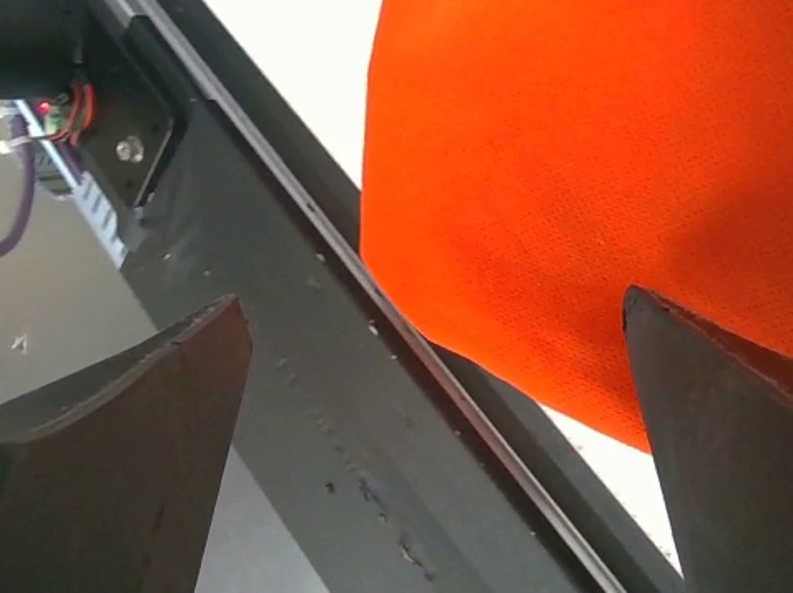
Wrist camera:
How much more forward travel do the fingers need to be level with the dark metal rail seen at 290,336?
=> 3 in
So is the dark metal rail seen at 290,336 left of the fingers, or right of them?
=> left
